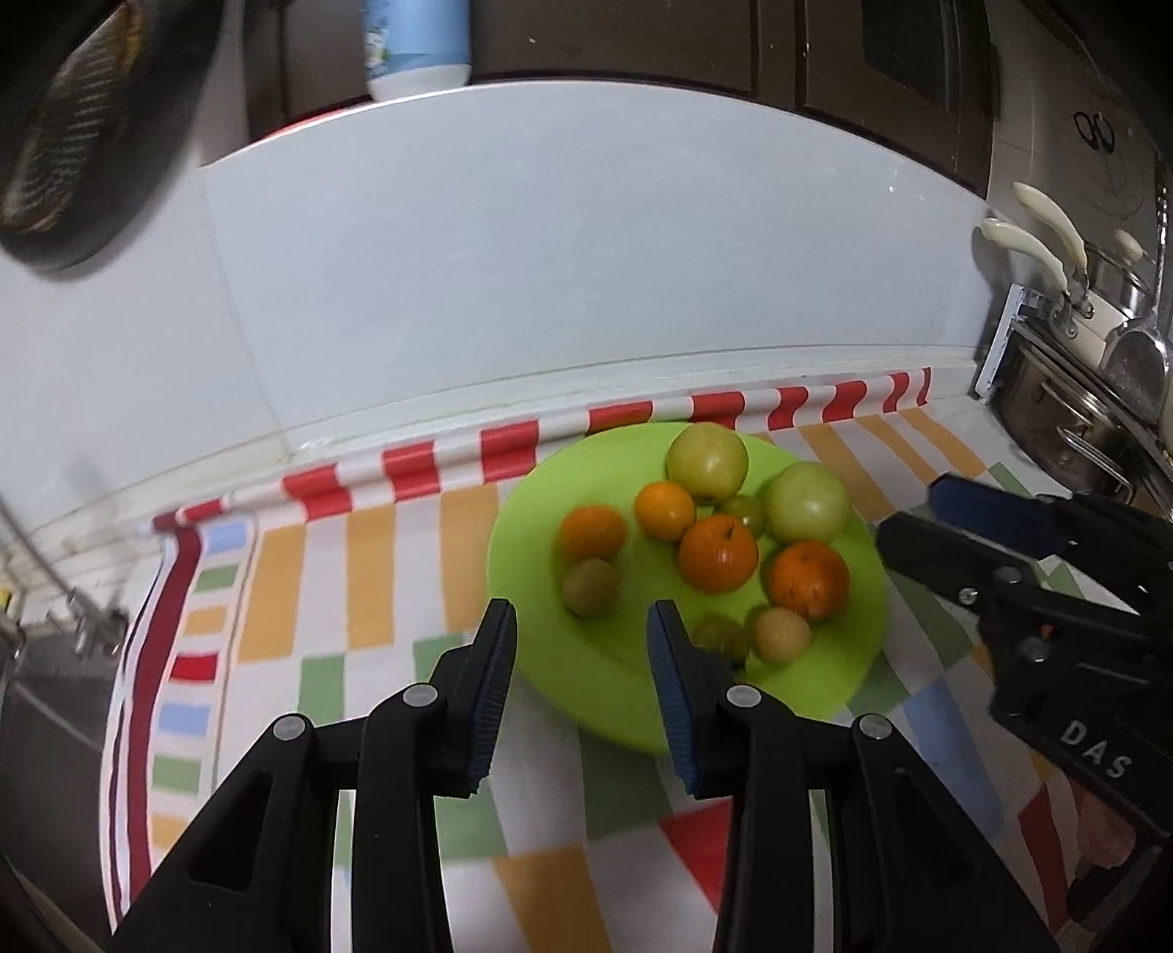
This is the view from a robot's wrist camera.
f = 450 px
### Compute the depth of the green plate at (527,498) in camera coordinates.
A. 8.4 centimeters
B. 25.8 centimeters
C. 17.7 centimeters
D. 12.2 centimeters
B

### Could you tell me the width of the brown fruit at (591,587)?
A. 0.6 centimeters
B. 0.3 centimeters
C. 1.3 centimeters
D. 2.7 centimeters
D

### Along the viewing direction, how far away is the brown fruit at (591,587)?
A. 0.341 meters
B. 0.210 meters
B

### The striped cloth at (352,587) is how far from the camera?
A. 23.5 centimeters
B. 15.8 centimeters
A

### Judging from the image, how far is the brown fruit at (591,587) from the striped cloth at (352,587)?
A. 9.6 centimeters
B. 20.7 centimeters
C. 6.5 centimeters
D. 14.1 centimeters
D

